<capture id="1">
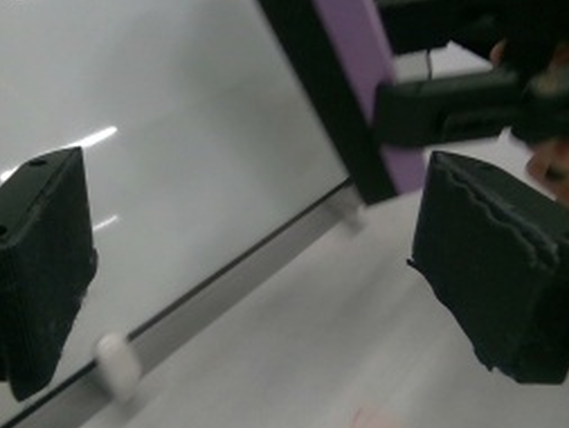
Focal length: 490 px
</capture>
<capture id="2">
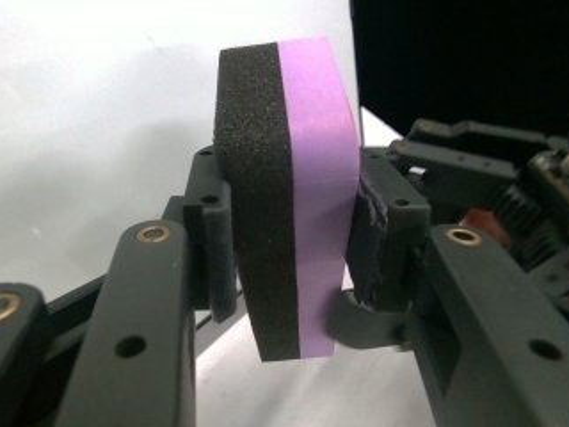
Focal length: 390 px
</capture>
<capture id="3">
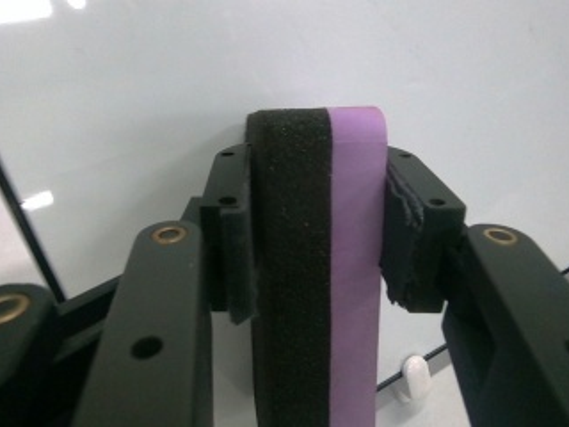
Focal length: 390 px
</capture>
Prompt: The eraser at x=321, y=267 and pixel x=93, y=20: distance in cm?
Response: Just about 8.8 centimeters.

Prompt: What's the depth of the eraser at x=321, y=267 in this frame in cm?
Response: Around 9.8 centimeters.

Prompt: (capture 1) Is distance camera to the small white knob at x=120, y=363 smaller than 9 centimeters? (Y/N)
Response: N

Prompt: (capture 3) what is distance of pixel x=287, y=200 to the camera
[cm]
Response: Looks like 9.1 centimeters.

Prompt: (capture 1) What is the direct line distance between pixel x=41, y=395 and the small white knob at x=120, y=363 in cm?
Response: The distance is about 2.8 centimeters.

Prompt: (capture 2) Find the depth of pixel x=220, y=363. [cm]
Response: Roughly 21.1 centimeters.

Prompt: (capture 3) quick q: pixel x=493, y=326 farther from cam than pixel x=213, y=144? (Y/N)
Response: N

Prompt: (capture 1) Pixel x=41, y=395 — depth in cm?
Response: 15.5 centimeters, roughly.

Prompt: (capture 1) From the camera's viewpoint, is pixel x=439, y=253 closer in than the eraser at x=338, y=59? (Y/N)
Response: Y

